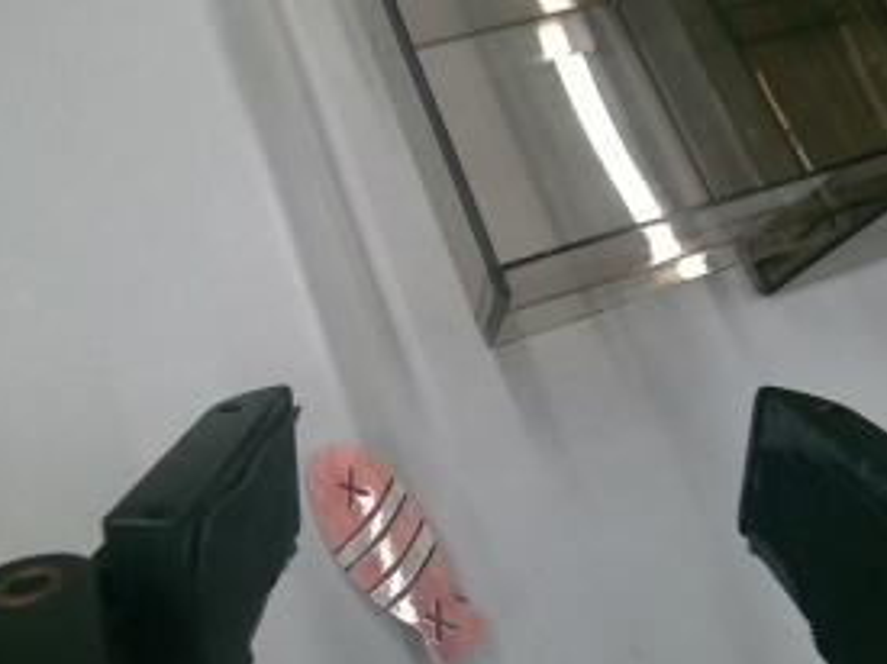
To fit around the pink fish, the fingers should spread 21 mm.
Based on the photo, the length of the pink fish is estimated at 56 mm.
The z-distance from the camera to the pink fish is 161 mm.
